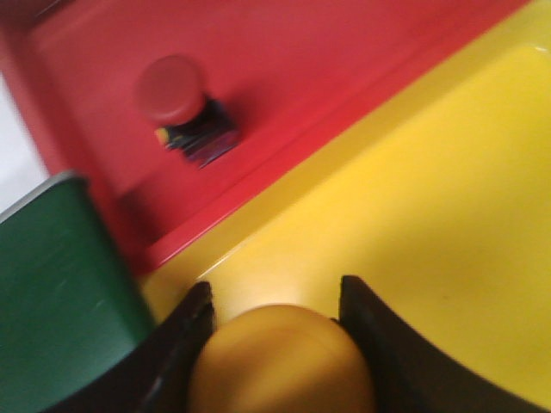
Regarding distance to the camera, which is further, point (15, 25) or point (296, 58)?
point (15, 25)

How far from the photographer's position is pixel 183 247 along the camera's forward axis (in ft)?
0.80

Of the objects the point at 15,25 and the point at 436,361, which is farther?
the point at 15,25

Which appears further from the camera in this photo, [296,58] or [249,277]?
[296,58]

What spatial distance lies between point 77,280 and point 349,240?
6.12 inches

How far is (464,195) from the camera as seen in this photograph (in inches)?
10.40

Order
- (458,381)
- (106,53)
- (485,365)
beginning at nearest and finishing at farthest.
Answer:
(458,381) < (485,365) < (106,53)

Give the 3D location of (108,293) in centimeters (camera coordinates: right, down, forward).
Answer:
(-8.1, 4.8, 20.9)

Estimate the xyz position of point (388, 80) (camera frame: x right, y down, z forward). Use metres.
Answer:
(0.070, -0.070, 0.258)

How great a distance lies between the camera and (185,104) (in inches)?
8.66

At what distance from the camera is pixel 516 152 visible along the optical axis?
0.874ft

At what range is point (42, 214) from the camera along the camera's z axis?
222 millimetres

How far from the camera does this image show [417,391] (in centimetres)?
6.6

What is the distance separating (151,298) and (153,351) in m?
0.16

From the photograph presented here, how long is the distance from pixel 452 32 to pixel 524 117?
0.07 m

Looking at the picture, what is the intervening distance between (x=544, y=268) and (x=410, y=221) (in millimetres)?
78

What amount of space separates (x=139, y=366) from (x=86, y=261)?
0.15m

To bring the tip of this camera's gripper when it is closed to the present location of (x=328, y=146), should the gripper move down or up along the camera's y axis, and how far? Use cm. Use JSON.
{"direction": "up", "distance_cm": 6.2}

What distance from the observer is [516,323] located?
243mm

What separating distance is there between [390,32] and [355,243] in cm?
15.0

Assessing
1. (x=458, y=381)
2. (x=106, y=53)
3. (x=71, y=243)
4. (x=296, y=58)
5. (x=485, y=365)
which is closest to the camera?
(x=458, y=381)

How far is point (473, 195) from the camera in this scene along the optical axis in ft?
0.86

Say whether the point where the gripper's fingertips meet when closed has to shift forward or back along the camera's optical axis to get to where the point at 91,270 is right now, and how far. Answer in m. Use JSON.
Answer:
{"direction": "forward", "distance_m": 0.096}

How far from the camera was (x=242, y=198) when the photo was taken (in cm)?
24.8

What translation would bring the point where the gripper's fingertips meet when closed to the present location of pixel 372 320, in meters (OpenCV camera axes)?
(0.018, -0.006, -0.026)

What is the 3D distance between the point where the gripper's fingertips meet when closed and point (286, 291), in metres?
0.15

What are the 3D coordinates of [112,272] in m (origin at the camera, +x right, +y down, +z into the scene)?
(-0.080, 0.038, 0.213)
